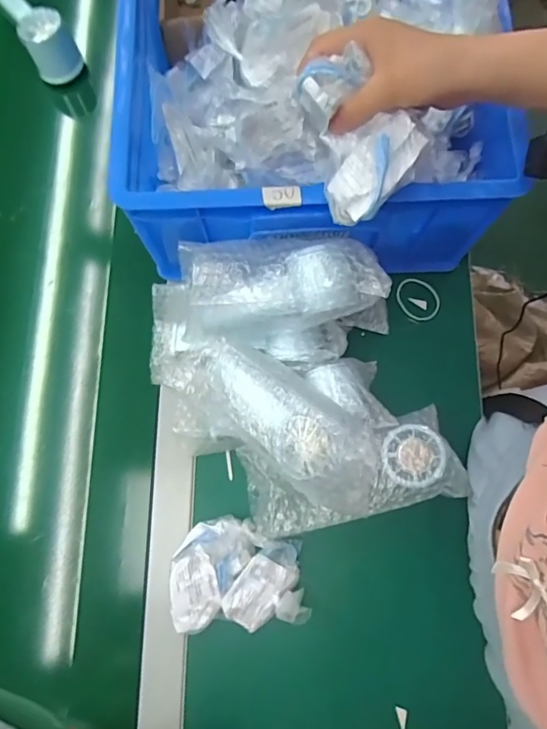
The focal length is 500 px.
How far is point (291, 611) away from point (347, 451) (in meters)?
0.167

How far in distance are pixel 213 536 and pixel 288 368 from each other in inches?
6.94

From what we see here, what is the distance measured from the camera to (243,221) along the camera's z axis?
428 millimetres

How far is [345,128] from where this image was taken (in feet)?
1.222

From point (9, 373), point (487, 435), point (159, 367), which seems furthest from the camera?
point (9, 373)

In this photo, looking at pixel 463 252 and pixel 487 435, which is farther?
pixel 463 252

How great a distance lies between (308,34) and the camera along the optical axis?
0.368m

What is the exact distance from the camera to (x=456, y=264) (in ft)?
1.803

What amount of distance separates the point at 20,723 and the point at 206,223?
1.643ft

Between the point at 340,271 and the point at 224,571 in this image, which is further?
the point at 224,571

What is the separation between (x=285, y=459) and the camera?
1.337ft

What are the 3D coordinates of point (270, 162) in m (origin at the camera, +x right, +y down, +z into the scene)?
(-0.003, -0.164, 0.410)

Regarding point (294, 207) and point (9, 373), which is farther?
point (9, 373)

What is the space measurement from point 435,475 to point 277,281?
8.77 inches

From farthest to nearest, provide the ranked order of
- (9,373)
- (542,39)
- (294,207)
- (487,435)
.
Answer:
(9,373), (487,435), (294,207), (542,39)

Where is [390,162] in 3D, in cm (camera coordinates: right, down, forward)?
(8.2, -14.2, 35.4)

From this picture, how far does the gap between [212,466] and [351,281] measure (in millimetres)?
235

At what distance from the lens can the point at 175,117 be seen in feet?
1.573

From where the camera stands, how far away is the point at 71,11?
1.107 metres

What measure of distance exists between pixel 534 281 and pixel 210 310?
117.5cm

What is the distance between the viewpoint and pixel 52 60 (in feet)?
1.970

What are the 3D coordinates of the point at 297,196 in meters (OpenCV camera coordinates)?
(0.019, -0.134, 0.402)

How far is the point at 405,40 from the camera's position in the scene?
1.158 feet
